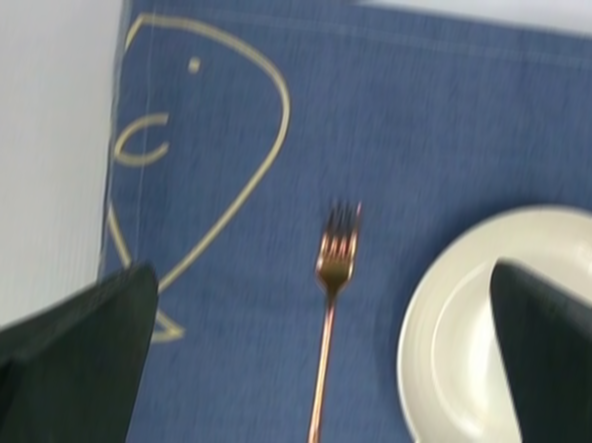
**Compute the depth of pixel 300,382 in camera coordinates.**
Pixel 300,382 has a depth from the camera of 38.1 cm.

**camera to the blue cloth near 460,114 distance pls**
The estimated depth of the blue cloth near 460,114 from the camera is 38.6 cm.

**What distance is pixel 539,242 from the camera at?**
Pixel 539,242 sits 38.0 cm from the camera.

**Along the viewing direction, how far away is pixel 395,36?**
Along the camera's viewing axis, pixel 395,36 is 37.8 cm out.

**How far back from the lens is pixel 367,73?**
From the viewpoint of this photo, pixel 367,73 is 37.9 cm away.

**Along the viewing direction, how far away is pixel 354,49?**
The camera is separated from pixel 354,49 by 37.6 cm.

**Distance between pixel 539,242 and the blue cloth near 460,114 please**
The distance of pixel 539,242 from the blue cloth near 460,114 is about 10.0 cm.

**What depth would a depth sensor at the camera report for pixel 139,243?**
In this image, the depth of pixel 139,243 is roughly 37.0 cm.

